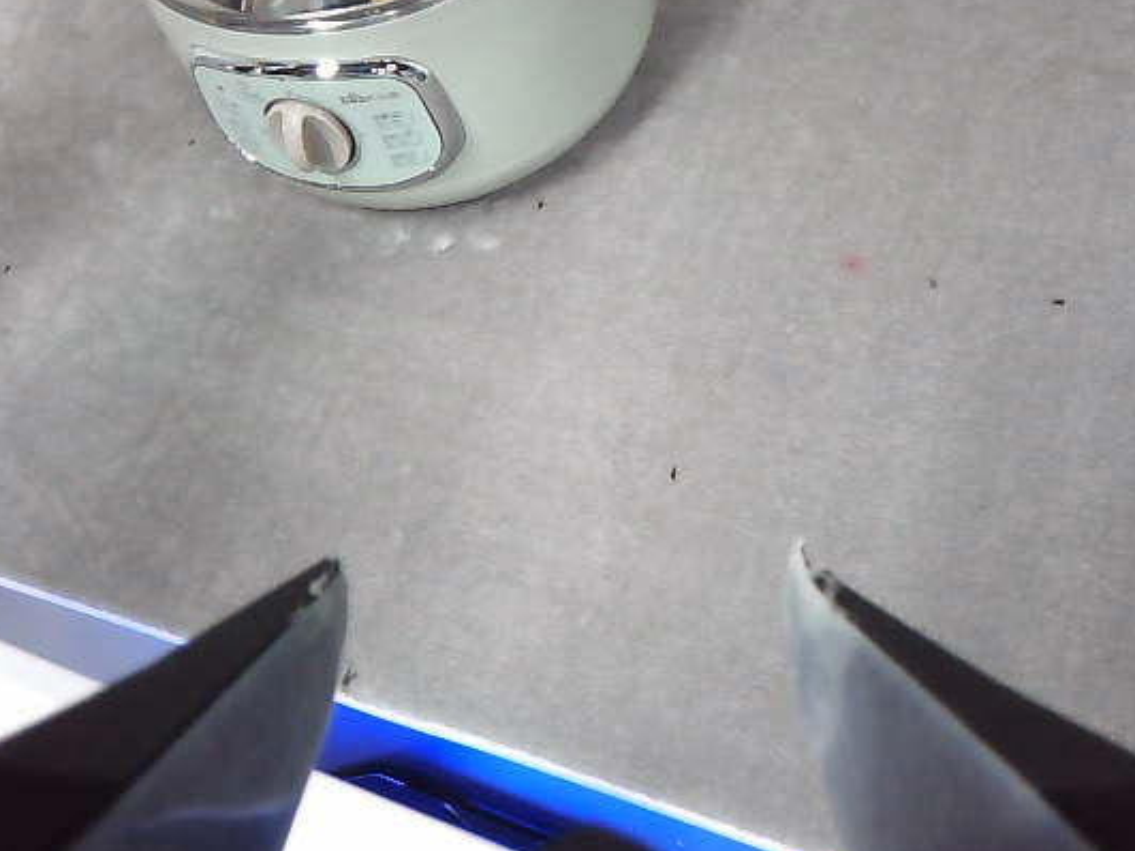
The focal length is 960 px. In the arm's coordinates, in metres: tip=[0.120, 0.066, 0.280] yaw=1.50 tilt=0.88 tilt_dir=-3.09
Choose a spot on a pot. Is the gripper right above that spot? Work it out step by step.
Pot: pixel (405, 58)
Going straight down, the gripper lands at: (687, 822)
Error right in the picture ≈ -0.095 m
Error up in the picture ≈ 0.274 m
Picture right, in the arm's axes = (cos(yaw), sin(yaw)) = (cos(1.50), sin(1.50)) = (0.071, 0.997)
Picture up, in the arm's axes = (-sin(yaw), cos(yaw)) = (-0.997, 0.071)
Move = error right · picture right + error up · picture up = -0.095 · (0.071, 0.997) + 0.274 · (-0.997, 0.071) = (-0.280, -0.075) m
Target = tip + move = (0.120, 0.066) + (-0.280, -0.075) = (-0.160, -0.009) m
Distance to move = √((-0.280)² + (-0.075)²) = 0.290 m
Lined up (within 0.02 m)? 0.290 ≥ 0.02, so no
